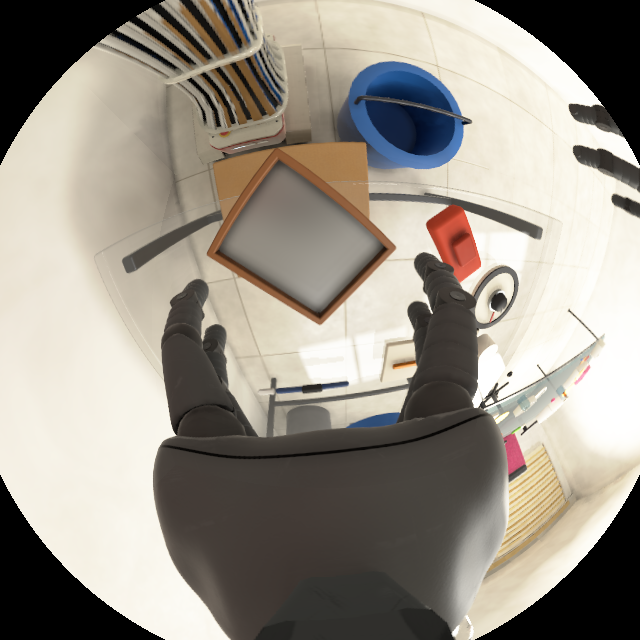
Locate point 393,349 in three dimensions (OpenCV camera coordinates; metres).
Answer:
(0.156, 0.063, 0.434)

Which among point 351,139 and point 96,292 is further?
point 351,139

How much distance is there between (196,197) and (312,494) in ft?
3.867

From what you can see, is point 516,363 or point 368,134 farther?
point 516,363

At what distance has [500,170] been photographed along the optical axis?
741mm

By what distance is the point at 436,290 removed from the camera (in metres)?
0.085

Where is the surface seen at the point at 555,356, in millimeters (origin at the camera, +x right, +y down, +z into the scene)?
(4406, 683, 2198)

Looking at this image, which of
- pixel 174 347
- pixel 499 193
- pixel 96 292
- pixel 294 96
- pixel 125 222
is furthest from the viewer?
pixel 499 193

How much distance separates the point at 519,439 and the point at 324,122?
544.8 centimetres

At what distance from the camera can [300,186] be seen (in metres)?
0.248

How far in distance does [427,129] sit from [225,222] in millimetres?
972

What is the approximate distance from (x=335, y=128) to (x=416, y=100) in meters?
0.392

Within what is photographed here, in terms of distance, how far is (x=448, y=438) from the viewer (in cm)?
2.9

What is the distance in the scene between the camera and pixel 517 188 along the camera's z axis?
789 mm

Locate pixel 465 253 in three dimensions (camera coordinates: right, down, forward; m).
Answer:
(0.232, -0.106, 0.275)

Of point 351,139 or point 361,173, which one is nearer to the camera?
point 361,173

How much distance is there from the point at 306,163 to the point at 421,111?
0.638 meters

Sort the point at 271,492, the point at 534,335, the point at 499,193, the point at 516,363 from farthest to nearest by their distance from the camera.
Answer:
the point at 516,363
the point at 534,335
the point at 499,193
the point at 271,492

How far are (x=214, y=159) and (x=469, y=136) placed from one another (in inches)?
51.51

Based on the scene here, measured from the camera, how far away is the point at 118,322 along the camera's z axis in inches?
18.39

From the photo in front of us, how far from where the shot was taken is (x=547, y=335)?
1.744 meters

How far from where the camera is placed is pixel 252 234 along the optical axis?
0.282 meters

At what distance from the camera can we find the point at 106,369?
0.391m
